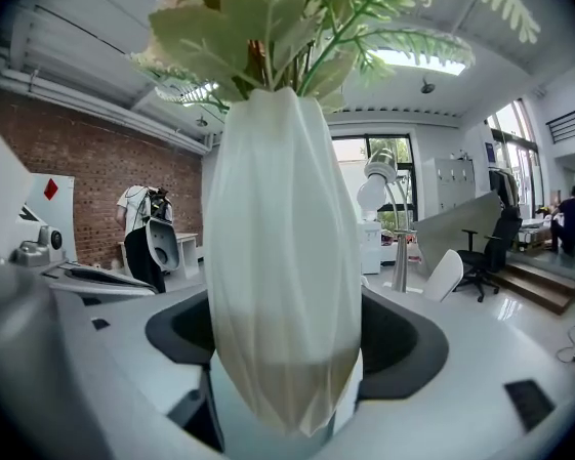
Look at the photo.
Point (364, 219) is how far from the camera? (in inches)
Close to 90.0in.
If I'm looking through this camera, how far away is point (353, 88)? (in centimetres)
Somewhere near 161.4cm.
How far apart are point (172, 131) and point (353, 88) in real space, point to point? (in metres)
Estimated: 3.027m.
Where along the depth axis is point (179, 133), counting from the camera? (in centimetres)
213.9cm.
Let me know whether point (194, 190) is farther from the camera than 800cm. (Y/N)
N.
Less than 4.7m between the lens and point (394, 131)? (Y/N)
Y.
